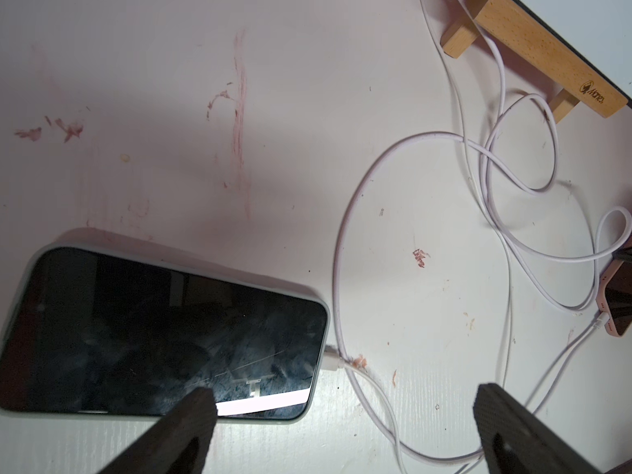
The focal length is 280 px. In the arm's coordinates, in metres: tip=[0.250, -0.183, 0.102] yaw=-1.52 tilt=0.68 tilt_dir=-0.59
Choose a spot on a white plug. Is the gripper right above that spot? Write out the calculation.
White plug: pixel (333, 363)
Spot straight below the gripper: (287, 337)
Offset right in the picture: about 0.032 m
Offset up in the picture: about -0.022 m
Picture right, in the arm's axes = (cos(yaw), sin(yaw)) = (cos(-1.52), sin(-1.52)) = (0.051, -0.999)
Picture up, in the arm's axes = (-sin(yaw), cos(yaw)) = (0.999, 0.051)
Move = offset right * picture right + offset up * picture up = 0.032 * (0.051, -0.999) + (-0.022) * (0.999, 0.051) = (-0.020, -0.033) m
New position = tip + move = (0.250, -0.183) + (-0.020, -0.033) = (0.230, -0.216) m
Distance to move = sqrt((-0.020)^2 + (-0.033)^2) = 0.039 m
Lined up (within 0.02 m)? 0.039 >= 0.02, so no
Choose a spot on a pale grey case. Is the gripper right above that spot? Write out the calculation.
Pale grey case: pixel (147, 334)
Spot straight below the gripper: (287, 337)
Offset right in the picture: about -0.072 m
Offset up in the picture: about 0.010 m
Picture right, in the arm's axes = (cos(yaw), sin(yaw)) = (cos(-1.52), sin(-1.52)) = (0.051, -0.999)
Picture up, in the arm's axes = (-sin(yaw), cos(yaw)) = (0.999, 0.051)
Move = offset right * picture right + offset up * picture up = -0.072 * (0.051, -0.999) + 0.010 * (0.999, 0.051) = (0.006, 0.072) m
New position = tip + move = (0.250, -0.183) + (0.006, 0.072) = (0.256, -0.111) m
Distance to move = sqrt(0.006^2 + 0.072^2) = 0.072 m
Lined up (within 0.02 m)? 0.072 >= 0.02, so no
